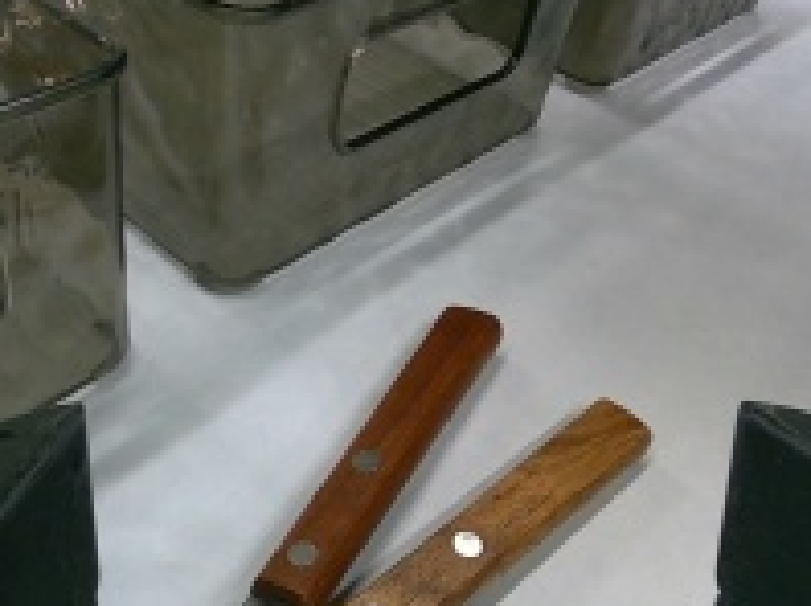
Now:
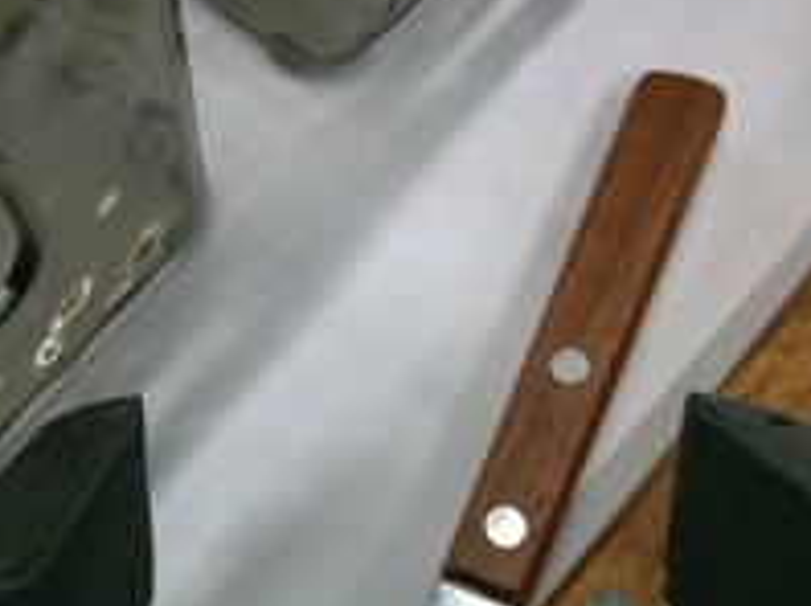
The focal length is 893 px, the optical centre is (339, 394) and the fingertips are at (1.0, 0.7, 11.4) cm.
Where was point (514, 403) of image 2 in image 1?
[326, 481]
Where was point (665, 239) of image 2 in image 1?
[448, 396]
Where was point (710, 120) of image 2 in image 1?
[488, 334]
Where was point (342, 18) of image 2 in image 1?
[243, 259]
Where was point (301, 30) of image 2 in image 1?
[214, 261]
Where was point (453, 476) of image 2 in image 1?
[277, 541]
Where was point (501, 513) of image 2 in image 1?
[302, 545]
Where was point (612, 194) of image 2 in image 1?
[414, 370]
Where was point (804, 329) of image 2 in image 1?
[545, 462]
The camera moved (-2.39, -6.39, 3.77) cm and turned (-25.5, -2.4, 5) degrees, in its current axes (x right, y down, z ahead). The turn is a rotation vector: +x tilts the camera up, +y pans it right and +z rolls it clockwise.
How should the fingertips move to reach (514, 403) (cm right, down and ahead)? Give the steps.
Match in image 1: (326, 481)
Lens distortion: small
Corrected for the turn = (326, 481) rotated by (25.5, 2.4, -5) degrees = (354, 70)
Disparity in y = 70 - 403 = -333 px
Pixels from centre = 70 - 394 = -324 px
Depth = (focal length * move down - pixels from centre * move ahead) / disparity = (893 * (-6.39) - (-324) * 3.77) / (-333) = (-5706.27 - (-1221.48)) / (-333) = -4484.79 / (-333) = 13.5 cm
Right of the camera = (x - centre x) * depth / focal length = (514 - 339) * 13.5 / 893 = 2.6 cm
Down from the camera = (y - centre y) * depth / focal length = (403 - 394) * 13.5 / 893 = 0.1 cm
Offset = (right, down, depth) - fingertips = (2.6, 0.1, 13.5) - (1.0, 0.7, 11.4) = (1.6, -0.6, 2.1) cm
Between the fingers? no
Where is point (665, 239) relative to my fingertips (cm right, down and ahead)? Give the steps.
Match in image 1: (448, 396)
Lens distortion: small
Corrected for the turn = (448, 396) rotated by (25.5, 2.4, -5) degrees = (482, -44)
Disparity in y = -44 - 239 = -283 px
Pixels from centre = -44 - 394 = -438 px
Depth = (focal length * move down - pixels from centre * move ahead) / disparity = (893 * (-6.39) - (-438) * 3.77) / (-283) = (-5706.27 - (-1651.26)) / (-283) = -4055.01 / (-283) = 14.3 cm
Right of the camera = (x - centre x) * depth / focal length = (665 - 339) * 14.3 / 893 = 5.2 cm
Down from the camera = (y - centre y) * depth / focal length = (239 - 394) * 14.3 / 893 = -2.5 cm
Offset = (right, down, depth) - fingertips = (5.2, -2.5, 14.3) - (1.0, 0.7, 11.4) = (4.2, -3.2, 2.9) cm
Between the fingers? no
